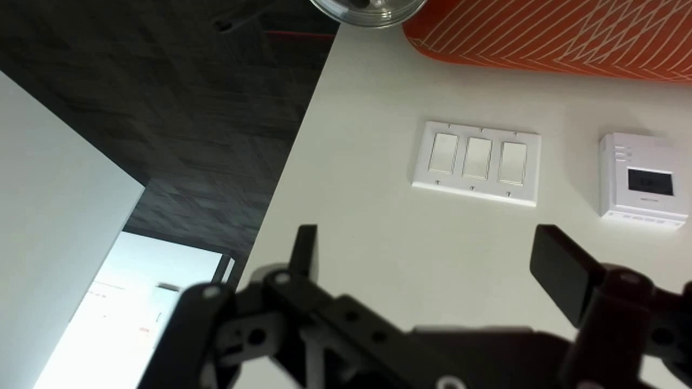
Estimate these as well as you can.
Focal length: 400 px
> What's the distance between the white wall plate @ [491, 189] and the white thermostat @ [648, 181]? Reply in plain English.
About 0.184 metres, straight-line.
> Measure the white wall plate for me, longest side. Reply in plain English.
Best guess, 0.163 metres.
